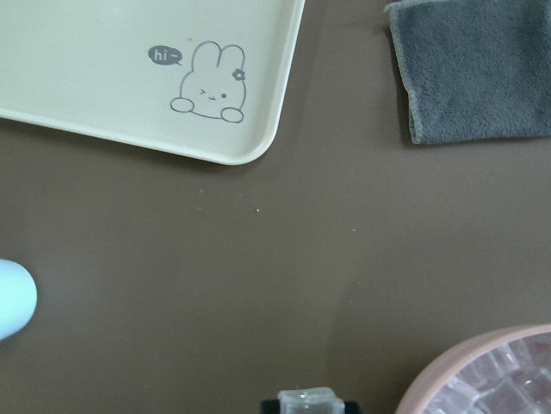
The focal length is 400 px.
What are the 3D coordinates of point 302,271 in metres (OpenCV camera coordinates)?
(0.020, 0.050, 0.303)

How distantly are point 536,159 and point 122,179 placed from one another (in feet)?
1.058

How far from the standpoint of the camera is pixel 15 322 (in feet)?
0.917

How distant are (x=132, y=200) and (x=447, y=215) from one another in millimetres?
244

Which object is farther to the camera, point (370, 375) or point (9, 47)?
point (9, 47)

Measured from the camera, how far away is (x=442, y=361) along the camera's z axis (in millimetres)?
214

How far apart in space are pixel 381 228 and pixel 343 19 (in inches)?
6.75

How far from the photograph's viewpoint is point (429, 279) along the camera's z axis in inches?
11.74

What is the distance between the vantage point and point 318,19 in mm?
324

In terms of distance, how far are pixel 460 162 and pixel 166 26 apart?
0.854 ft

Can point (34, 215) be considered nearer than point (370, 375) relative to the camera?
No

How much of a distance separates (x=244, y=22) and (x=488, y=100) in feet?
0.656

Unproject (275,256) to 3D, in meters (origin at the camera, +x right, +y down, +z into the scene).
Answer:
(-0.001, 0.039, 0.305)

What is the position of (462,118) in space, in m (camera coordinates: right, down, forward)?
(0.138, -0.064, 0.295)

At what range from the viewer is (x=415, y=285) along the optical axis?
0.298 metres

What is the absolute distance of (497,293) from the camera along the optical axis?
294 mm

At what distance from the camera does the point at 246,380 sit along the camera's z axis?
296 millimetres

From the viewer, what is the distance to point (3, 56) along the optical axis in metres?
0.333

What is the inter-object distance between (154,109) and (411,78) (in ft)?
0.668

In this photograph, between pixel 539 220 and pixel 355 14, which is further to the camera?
pixel 355 14

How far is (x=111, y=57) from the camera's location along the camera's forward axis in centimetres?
32.8
